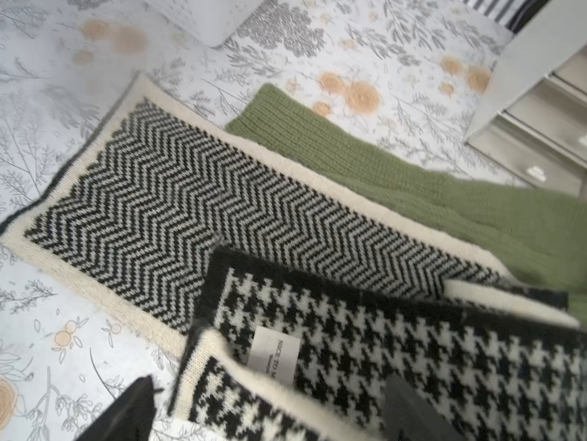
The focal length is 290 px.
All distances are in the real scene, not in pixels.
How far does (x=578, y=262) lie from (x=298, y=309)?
330 millimetres

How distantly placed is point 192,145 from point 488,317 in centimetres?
32.7

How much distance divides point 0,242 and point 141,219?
0.398 feet

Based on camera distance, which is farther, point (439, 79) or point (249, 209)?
point (439, 79)

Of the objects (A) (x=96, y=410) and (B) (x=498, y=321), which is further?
(B) (x=498, y=321)

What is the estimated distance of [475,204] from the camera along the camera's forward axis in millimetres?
350

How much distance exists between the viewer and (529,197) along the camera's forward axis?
14.34 inches

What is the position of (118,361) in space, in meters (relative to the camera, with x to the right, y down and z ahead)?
(-0.150, 0.111, 0.230)

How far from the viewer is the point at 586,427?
0.27 meters

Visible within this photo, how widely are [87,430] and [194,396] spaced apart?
0.19m

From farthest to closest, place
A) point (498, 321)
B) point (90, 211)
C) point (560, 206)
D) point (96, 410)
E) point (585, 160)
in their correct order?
point (560, 206)
point (585, 160)
point (498, 321)
point (90, 211)
point (96, 410)

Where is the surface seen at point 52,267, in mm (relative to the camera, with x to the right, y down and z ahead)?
(-217, 40, 240)

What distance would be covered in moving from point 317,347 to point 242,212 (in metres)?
0.14

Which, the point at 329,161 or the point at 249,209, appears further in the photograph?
the point at 329,161

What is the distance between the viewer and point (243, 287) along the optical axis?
0.879 feet

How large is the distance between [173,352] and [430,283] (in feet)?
0.85

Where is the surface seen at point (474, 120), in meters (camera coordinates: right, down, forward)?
(0.219, -0.113, 0.379)

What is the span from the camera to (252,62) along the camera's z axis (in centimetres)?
35.0

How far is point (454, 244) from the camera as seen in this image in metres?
0.33

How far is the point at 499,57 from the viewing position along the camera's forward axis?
1.431 ft

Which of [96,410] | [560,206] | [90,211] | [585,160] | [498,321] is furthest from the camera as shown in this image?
[560,206]

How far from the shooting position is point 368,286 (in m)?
0.30

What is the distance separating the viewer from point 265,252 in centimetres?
28.4
